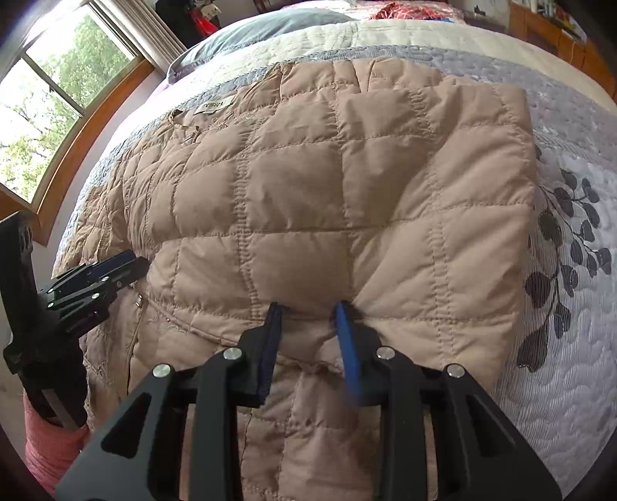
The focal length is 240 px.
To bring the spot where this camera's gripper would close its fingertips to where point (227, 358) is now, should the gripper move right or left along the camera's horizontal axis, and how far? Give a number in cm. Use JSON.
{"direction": "left", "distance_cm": 2.9}

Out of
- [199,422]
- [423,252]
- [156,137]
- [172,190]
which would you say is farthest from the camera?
[156,137]

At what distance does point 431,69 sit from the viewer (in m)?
0.131

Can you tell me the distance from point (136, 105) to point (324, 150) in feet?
5.926

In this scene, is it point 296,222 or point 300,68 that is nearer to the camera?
point 296,222

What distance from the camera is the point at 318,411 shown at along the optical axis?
0.089 meters

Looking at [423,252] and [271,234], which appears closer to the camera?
[423,252]

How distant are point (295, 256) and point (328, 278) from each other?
0.063ft

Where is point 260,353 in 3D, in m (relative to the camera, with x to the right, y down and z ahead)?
(-0.017, 0.036, 0.078)

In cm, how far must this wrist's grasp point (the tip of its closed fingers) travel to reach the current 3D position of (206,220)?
8.3

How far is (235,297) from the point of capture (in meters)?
0.121

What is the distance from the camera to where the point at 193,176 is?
0.142 m

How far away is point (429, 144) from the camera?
99 millimetres

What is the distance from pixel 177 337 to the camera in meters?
0.125

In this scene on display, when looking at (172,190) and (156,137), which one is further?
(156,137)

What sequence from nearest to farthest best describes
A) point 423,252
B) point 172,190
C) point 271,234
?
point 423,252 < point 271,234 < point 172,190

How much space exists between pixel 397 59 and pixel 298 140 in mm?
140

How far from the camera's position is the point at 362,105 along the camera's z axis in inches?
4.60

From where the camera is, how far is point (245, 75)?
25.6 cm

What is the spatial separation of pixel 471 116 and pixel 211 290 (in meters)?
0.180

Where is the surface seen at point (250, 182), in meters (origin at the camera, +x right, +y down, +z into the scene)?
(-0.032, -0.039, 0.123)

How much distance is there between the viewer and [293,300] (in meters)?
0.112

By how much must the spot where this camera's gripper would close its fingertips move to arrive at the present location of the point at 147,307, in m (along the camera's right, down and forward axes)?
(-0.123, 0.005, 0.016)

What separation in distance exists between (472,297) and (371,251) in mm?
51

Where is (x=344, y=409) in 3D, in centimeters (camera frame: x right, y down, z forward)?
(1.6, 7.0, 8.8)

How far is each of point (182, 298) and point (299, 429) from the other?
104 mm

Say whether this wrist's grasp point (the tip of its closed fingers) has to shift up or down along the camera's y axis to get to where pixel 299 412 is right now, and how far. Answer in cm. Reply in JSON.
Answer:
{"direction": "down", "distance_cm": 3.6}
